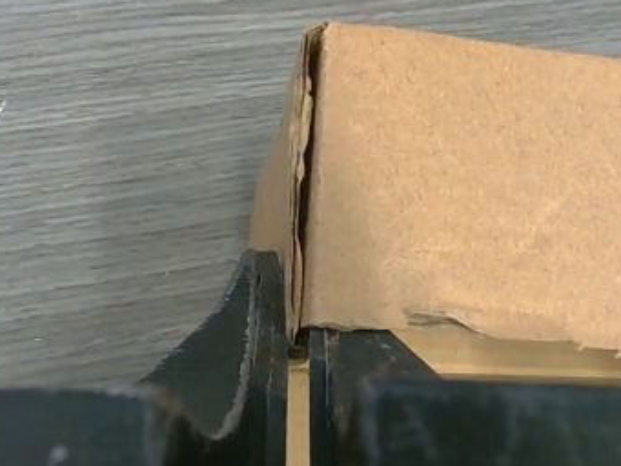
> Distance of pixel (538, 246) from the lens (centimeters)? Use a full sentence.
The range from the camera to pixel (538, 246) is 11.2 centimeters.
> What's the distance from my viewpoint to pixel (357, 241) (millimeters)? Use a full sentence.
From the lens, pixel (357, 241) is about 110 millimeters away.
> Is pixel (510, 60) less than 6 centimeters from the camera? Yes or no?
No
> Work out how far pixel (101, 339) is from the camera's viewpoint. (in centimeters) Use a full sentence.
Pixel (101, 339) is at a depth of 18.2 centimeters.
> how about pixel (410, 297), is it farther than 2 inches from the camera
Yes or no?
Yes
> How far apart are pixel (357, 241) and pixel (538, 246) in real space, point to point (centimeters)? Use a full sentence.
Measured point to point, pixel (357, 241) and pixel (538, 246) are 2.9 centimeters apart.
